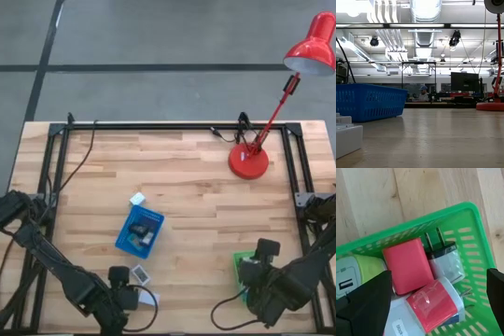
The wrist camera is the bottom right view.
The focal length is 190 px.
Q: Depth of the surface at <381, 174> from the viewer (centimetres)? Return JSON.
A: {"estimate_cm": 18.4}
Q: From this vantage point, how far off is the green tray seen at <474, 225> (centimetres)? Return JSON.
A: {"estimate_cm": 15.1}
Q: Determine the distance from the green tray seen at <474, 225> to the surface at <381, 174>. Measure in centimetres. Return JSON.
A: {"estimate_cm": 10.1}
Q: Is the gap between the camera and the surface at <400, 248> smaller than 12 centimeters? Return JSON.
A: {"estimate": false}
Q: Estimate how far from the lens the surface at <393, 266> is. Measure in centimetres. Return JSON.
A: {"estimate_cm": 15.6}
